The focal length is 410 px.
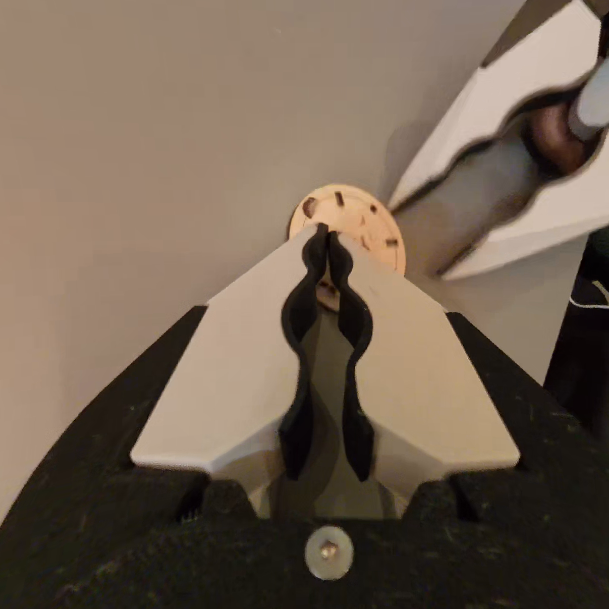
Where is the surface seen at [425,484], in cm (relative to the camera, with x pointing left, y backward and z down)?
(-1.9, -6.2, 2.7)

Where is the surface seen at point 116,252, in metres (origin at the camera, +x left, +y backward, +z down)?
(0.055, -0.126, -0.016)

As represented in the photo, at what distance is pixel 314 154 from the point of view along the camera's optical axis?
0.161m

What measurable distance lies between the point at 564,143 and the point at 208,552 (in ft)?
0.736

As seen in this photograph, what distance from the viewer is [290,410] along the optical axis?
0.243ft

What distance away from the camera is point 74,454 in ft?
0.230

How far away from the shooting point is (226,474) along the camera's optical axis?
0.221 feet

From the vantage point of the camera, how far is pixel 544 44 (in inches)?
5.44

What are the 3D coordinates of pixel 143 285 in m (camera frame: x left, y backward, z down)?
(0.048, -0.127, -0.006)

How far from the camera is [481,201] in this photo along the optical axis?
200 millimetres

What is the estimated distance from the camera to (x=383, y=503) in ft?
0.486

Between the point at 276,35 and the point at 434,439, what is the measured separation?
16.8cm

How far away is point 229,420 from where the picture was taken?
0.074m

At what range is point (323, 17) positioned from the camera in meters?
0.175

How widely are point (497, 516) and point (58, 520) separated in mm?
62
